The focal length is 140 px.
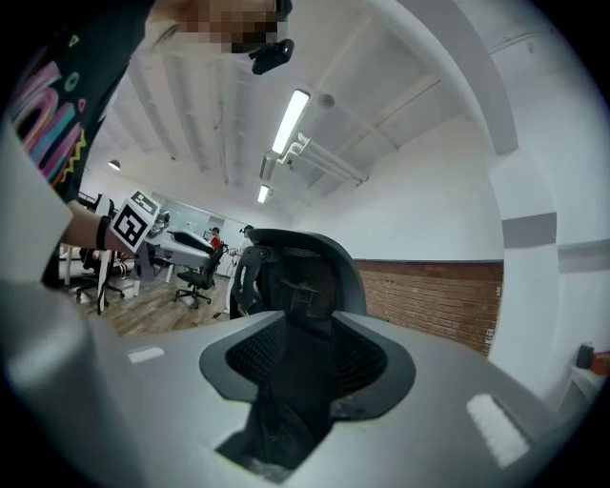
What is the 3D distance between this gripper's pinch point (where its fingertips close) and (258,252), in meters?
0.15

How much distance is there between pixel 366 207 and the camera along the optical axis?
6.309 ft

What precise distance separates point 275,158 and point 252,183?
2.26m

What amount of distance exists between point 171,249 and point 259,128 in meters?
2.90

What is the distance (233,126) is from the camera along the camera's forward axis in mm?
2184

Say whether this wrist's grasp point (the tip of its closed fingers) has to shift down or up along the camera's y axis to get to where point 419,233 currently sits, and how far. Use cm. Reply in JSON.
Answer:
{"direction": "up", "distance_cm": 10.8}

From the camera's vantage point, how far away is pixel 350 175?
2.10 m

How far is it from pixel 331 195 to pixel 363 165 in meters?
1.01

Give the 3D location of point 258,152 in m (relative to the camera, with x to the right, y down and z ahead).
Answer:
(-1.032, -1.909, 2.809)

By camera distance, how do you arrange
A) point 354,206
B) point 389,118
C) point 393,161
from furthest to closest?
point 354,206, point 393,161, point 389,118

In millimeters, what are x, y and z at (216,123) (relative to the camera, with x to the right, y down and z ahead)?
(-1707, -2239, 2057)

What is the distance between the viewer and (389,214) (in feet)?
5.02

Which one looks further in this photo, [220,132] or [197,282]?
[220,132]

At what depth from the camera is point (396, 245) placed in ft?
4.40

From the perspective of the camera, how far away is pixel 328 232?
2.68 meters

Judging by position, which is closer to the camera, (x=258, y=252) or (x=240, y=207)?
(x=258, y=252)

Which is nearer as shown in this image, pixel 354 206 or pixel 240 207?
pixel 354 206

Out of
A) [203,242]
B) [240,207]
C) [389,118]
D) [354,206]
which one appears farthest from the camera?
[240,207]

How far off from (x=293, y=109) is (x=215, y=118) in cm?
180.5

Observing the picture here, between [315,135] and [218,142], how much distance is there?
88.37 inches

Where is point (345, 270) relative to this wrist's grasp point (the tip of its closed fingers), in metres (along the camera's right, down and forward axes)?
(0.065, -0.009, 0.097)

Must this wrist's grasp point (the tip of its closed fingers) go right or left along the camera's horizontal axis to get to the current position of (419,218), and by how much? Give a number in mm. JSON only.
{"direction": "right", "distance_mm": 1098}

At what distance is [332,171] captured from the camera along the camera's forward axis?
2122mm

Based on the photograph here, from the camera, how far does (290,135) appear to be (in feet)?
5.61

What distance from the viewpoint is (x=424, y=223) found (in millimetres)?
1110

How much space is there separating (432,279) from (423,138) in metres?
1.60

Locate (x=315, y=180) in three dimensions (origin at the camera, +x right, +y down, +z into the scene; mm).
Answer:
(194, -1257, 2926)
